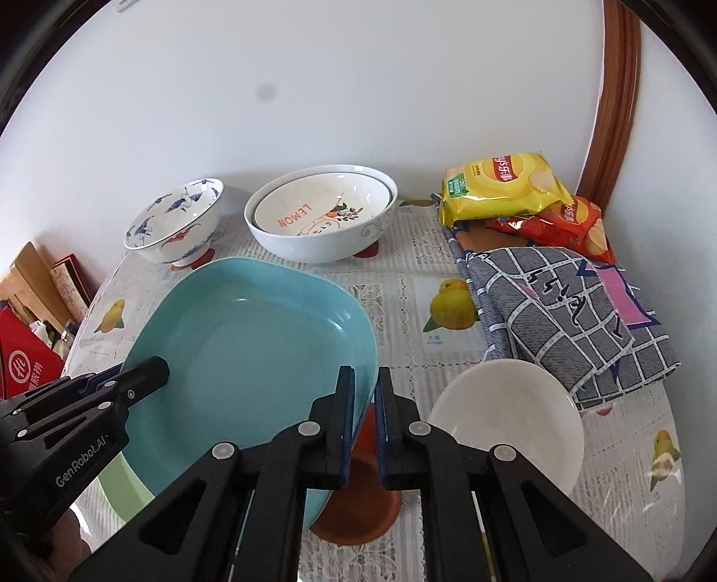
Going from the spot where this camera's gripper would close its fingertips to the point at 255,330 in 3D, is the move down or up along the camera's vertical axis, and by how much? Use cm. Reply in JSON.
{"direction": "up", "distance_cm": 2.2}

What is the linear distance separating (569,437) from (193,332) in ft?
0.885

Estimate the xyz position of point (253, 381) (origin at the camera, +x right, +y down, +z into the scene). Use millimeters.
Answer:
(-61, 42, 140)

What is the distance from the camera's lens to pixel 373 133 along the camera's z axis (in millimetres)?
368

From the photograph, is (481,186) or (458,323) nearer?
(458,323)

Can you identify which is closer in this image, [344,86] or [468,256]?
[468,256]

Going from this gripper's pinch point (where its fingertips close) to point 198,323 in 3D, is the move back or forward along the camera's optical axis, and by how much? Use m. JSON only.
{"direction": "forward", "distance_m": 0.027}

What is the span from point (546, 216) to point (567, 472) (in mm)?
325

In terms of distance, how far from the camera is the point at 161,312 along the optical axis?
140 mm

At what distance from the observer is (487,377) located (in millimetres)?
179

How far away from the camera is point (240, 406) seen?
133 millimetres

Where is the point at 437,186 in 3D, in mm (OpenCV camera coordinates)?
(127, -207, 437)

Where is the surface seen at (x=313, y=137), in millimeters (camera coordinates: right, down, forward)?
(-80, -262, 368)

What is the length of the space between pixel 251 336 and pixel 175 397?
0.064 metres

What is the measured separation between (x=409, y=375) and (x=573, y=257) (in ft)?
0.805

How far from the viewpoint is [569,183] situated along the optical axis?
1.366 feet

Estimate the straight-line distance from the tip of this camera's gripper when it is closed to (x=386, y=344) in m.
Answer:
0.134

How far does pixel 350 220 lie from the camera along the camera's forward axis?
0.375 m

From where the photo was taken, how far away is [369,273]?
0.316m

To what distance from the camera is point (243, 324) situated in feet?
0.516

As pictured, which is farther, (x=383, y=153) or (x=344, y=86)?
(x=383, y=153)

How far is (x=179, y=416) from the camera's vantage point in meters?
0.127

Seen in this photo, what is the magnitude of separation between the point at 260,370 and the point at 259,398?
0.016m

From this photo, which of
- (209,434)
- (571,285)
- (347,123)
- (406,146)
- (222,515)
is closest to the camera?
(222,515)

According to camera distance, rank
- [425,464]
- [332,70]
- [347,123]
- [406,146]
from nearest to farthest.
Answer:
[425,464] → [332,70] → [347,123] → [406,146]

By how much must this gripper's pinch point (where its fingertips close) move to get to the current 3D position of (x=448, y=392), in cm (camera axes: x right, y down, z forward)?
(5.4, 2.0, 3.9)

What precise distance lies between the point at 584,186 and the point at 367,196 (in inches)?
18.26
